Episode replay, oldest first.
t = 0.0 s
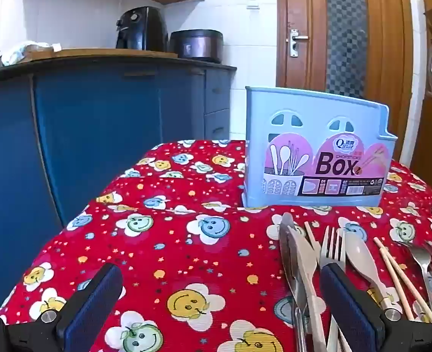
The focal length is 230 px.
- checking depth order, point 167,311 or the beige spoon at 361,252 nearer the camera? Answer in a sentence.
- Point 167,311 is closer to the camera.
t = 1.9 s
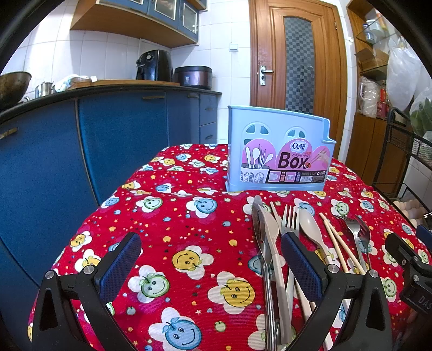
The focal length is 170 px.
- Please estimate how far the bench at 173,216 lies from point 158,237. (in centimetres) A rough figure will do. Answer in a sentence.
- My estimate is 4 cm.
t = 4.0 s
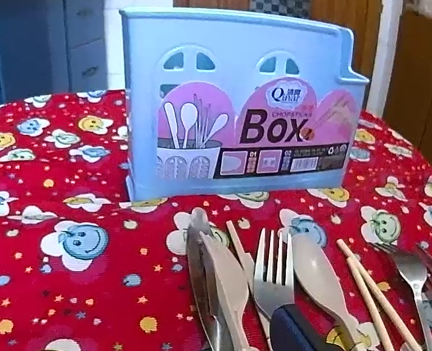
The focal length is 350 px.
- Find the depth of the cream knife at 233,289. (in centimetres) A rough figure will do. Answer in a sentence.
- The cream knife at 233,289 sits about 17 cm away.
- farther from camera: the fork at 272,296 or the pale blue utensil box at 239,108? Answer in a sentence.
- The pale blue utensil box, it's more distant.
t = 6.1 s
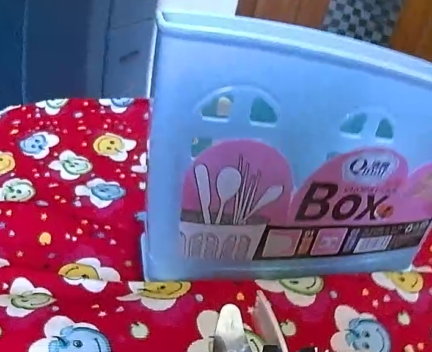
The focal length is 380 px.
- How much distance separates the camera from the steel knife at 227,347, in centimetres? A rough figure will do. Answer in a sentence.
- The camera is 16 cm from the steel knife at 227,347.
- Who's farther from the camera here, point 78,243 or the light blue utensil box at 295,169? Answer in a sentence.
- It would be point 78,243.
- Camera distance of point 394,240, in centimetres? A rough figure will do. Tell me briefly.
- Maybe 22 cm.
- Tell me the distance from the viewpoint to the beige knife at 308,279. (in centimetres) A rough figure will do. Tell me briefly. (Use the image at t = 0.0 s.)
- Approximately 15 cm.
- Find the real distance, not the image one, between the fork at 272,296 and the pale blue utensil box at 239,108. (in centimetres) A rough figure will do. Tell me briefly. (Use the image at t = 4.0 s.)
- ~12 cm
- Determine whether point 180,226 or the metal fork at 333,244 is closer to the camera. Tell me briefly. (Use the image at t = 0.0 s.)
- The metal fork at 333,244.
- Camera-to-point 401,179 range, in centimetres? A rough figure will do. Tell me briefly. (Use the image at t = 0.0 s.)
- Roughly 35 cm.
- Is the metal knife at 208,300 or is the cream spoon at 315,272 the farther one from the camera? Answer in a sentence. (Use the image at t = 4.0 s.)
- The cream spoon is the more distant one.
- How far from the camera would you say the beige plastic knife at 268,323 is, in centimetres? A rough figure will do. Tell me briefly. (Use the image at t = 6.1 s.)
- Roughly 16 cm from the viewpoint.
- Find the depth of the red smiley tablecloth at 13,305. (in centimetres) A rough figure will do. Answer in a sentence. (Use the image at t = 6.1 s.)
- Its depth is about 17 cm.
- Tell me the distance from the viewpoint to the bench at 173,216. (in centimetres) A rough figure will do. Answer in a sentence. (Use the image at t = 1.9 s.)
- It's about 21 cm away.
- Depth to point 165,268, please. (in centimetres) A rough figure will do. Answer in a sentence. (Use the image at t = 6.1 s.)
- I'd estimate 20 cm.
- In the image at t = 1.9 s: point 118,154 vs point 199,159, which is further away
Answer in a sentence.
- It's point 118,154.
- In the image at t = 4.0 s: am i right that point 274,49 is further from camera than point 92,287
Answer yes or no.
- Yes.
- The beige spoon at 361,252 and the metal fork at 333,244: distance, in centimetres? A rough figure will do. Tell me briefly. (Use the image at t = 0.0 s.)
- Estimated: 3 cm.
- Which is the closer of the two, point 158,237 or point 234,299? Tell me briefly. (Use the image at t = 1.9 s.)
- Point 234,299, I think.
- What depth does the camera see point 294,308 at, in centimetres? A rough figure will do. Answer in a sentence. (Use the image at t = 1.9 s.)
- Point 294,308 sits about 10 cm away.
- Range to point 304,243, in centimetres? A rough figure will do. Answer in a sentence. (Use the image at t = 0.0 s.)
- It's about 19 cm away.
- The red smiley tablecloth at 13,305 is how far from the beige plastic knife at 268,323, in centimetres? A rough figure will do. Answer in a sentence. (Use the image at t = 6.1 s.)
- I'd say 13 cm.
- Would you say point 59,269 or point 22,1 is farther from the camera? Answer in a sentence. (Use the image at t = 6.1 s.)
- Point 22,1 is further.
